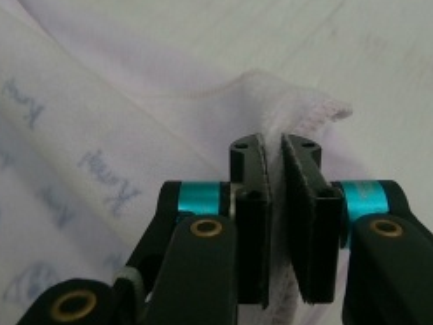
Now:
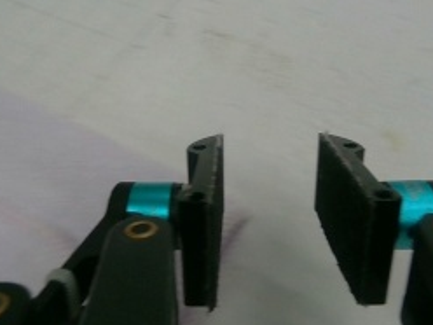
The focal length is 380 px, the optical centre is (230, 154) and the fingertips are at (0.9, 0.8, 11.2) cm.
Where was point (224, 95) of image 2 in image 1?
[379, 91]
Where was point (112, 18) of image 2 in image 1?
[282, 20]
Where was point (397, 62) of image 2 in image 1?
out of view
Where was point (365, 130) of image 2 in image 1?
out of view
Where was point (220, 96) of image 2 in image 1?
[376, 92]
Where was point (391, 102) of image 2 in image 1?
out of view
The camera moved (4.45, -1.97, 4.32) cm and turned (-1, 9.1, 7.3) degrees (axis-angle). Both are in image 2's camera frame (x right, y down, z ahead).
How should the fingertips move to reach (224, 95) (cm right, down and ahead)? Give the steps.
In image 1: (379, 91)
Lens distortion: small
Corrected for the turn = (379, 91) rotated by (1, -9.1, -7.3) degrees = (304, 73)
Disparity in x = 304 − 224 = 80 px
Pixels from centre = 304 − 230 = 74 px
Depth = (focal length × move right − pixels from centre × move ahead) / disparity = (380 × 4.45 − 74 × 4.32) / 80 = (1691 − 319.68) / 80 = 1371.32 / 80 = 17.1 cm
Right of the camera = (x − centre x) × depth / focal length = (224 − 230) × 17.1 / 380 = -0.3 cm
Down from the camera = (y − centre y) × depth / focal length = (95 − 154) × 17.1 / 380 = -2.7 cm
From the fingertips = (right, down, depth) − fingertips = (-0.3, -2.7, 17.1) − (0.9, 0.8, 11.2) = (-1.2, -3.5, 5.9) cm
Between the fingers? no
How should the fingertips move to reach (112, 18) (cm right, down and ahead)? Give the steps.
In image 1: (282, 20)
Lens distortion: small
Corrected for the turn = (282, 20) rotated by (1, -9.1, -7.3) degrees = (204, 12)
Disparity in x = 204 − 112 = 92 px
Pixels from centre = 204 − 230 = -26 px
Depth = (focal length × move right − pixels from centre × move ahead) / disparity = (380 × 4.45 − (-26) × 4.32) / 92 = (1691 − (-112.32)) / 92 = 1803.32 / 92 = 19.6 cm
Right of the camera = (x − centre x) × depth / focal length = (112 − 230) × 19.6 / 380 = -6.1 cm
Down from the camera = (y − centre y) × depth / focal length = (18 − 154) × 19.6 / 380 = -7.0 cm
From the fingertips = (right, down, depth) − fingertips = (-6.1, -7.0, 19.6) − (0.9, 0.8, 11.2) = (-7.0, -7.8, 8.4) cm
Between the fingers? no
